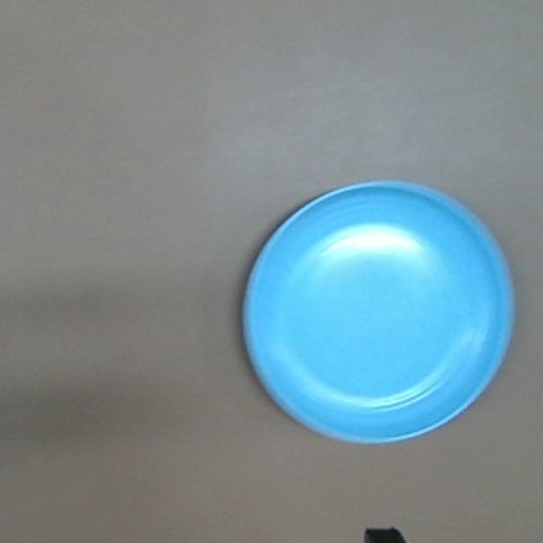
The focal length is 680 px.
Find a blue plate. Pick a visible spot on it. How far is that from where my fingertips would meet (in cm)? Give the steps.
Where the fingertips would meet: at (165, 540), depth ≈ 16.4 cm
Blue plate: at (379, 290), depth ≈ 52.5 cm
Forward = object depth − fingertip depth = 52.5 − 16.4 = 36.1 cm
Right of the fingertips ≈ 14.1 cm
Down from the fingertips ≈ -6.1 cm
Total distance = √(forward² + right² + down²) = √(36.1² + 14.1² + (-6.1)²) = 39.2 cm
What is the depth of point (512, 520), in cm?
55.0
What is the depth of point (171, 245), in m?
0.525
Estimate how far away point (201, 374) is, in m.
0.538
